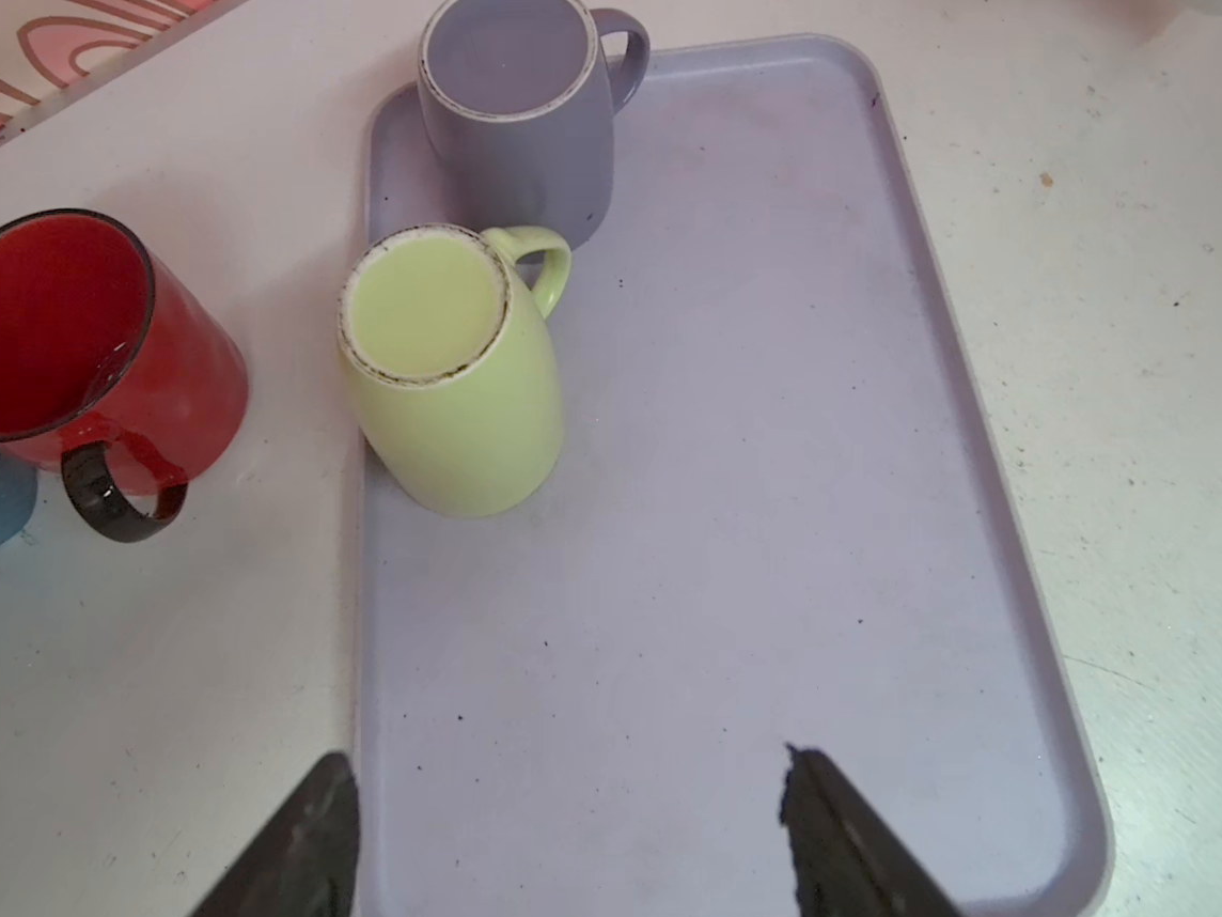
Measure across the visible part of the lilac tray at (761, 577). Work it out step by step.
Physical size ≈ 27.2 cm
Opposite edges: (362, 546), (1000, 477)
Size in the image = √((1000 − 362)² + (546 − 477)²) = 642 px
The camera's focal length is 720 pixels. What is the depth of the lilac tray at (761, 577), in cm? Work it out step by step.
Distance from the camera = focal length × physical size ÷ size in the image = 720 × 27.2 ÷ 642 = 30.5 cm
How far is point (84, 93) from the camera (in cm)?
43.7
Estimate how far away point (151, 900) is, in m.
0.268
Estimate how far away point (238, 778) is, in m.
0.281
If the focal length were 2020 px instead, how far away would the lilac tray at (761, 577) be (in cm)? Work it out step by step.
Distance from the camera = focal length × physical size ÷ size in the image = 2020 × 27.2 ÷ 642 = 85.6 cm
